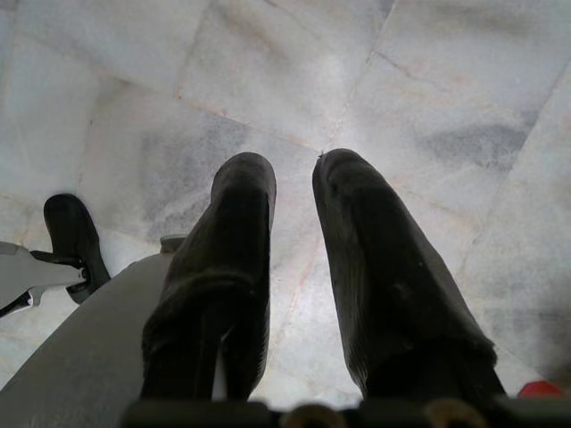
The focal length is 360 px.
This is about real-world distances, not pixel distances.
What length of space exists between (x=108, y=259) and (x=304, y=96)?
444 millimetres

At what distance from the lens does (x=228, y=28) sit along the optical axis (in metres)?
0.594

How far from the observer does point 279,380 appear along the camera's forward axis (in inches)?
26.13

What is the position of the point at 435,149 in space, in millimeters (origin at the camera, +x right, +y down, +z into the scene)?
(270, -104, 637)

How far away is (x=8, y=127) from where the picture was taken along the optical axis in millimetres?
595

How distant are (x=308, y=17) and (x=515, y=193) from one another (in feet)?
1.603

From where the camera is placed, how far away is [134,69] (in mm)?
593

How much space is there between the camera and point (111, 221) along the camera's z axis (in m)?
0.619

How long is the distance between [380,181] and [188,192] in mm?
572

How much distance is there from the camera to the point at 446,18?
612mm

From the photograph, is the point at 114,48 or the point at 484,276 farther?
the point at 484,276

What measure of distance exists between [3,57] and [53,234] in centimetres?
30.0

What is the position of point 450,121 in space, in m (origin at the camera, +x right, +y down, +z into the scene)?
(0.294, -0.153, 0.632)

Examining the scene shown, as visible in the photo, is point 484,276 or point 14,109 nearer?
point 14,109

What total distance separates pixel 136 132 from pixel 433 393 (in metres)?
0.625

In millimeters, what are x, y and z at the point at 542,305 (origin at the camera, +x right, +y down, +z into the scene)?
(493, 188, 679)

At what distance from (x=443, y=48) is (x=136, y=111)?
53.9cm

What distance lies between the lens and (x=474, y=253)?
0.663 metres

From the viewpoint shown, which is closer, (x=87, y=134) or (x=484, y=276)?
(x=87, y=134)

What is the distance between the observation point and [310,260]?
2.105ft

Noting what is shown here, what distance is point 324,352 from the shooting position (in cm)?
66.1
